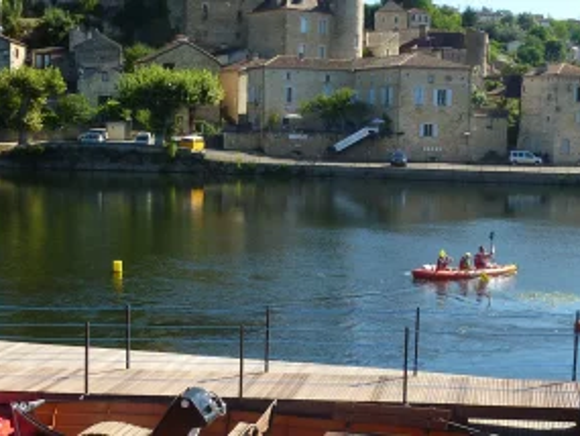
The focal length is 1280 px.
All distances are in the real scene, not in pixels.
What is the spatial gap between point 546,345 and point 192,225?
21.0 metres

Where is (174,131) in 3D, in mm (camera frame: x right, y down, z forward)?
(-6373, -4752, 70349)

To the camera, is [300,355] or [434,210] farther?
[434,210]

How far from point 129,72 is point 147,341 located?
51996mm

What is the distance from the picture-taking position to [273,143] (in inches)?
2741

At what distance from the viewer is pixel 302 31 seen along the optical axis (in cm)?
7743

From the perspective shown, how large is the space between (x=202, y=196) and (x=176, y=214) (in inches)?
312

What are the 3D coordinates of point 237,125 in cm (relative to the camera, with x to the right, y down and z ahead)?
(-300, -525, 7252)

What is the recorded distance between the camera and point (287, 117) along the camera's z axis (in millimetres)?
70814

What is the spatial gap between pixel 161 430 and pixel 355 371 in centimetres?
424

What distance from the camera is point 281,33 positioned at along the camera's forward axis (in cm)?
7719

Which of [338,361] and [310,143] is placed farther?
[310,143]

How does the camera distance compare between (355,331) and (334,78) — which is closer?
(355,331)

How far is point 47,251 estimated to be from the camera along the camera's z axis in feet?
122

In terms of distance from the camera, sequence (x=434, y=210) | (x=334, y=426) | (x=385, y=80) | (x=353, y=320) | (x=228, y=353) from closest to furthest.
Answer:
(x=334, y=426), (x=228, y=353), (x=353, y=320), (x=434, y=210), (x=385, y=80)

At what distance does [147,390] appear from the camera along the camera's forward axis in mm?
15565

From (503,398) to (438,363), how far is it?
28.0 ft

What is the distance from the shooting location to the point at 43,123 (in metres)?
70.3

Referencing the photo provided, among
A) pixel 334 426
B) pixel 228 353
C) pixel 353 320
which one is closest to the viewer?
pixel 334 426

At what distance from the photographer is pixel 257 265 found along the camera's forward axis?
35474mm

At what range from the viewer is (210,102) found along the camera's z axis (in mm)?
69900

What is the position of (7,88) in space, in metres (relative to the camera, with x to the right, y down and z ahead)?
(-14.96, -6.83, 67.77)

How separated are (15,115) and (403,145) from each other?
21004mm
